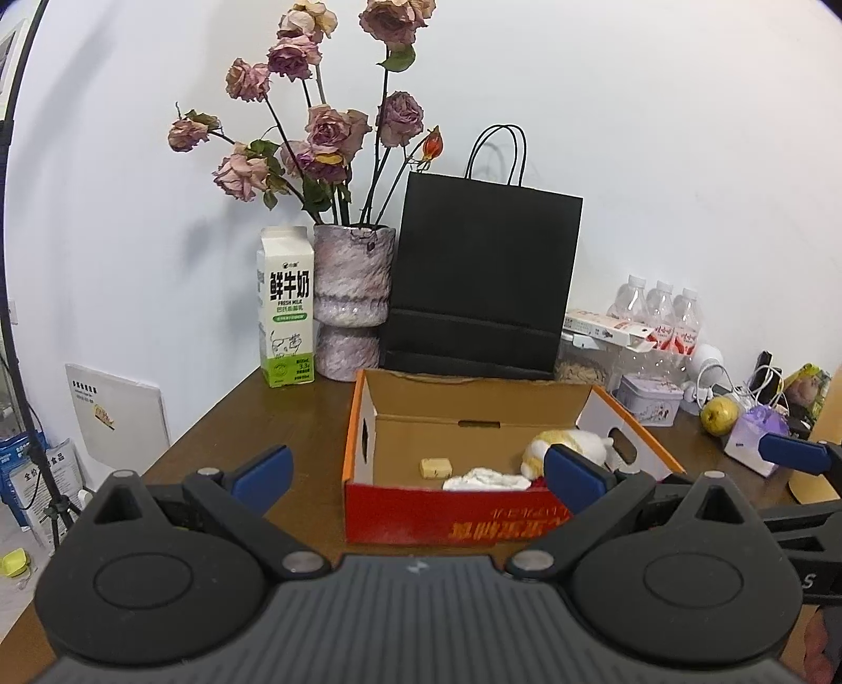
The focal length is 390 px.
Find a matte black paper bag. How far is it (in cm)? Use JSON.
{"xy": [483, 264], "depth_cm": 54.1}
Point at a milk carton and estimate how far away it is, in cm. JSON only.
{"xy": [284, 255], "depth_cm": 51.2}
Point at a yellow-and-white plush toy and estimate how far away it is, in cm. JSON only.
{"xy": [533, 452], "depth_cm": 39.2}
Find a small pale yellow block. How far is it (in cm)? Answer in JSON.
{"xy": [434, 469], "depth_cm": 40.3}
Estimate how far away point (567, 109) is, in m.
0.543
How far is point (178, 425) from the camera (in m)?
0.824
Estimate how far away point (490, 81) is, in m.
0.542
